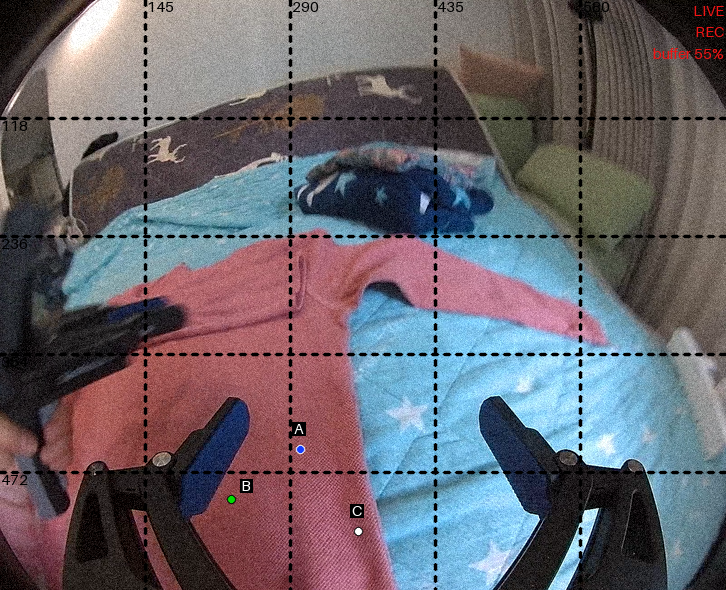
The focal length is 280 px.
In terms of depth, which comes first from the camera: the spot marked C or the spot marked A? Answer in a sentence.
The spot marked C is nearer.
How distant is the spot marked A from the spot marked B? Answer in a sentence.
They're about 2.2 inches apart.
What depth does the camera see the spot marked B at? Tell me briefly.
Approximately 5.1 inches.
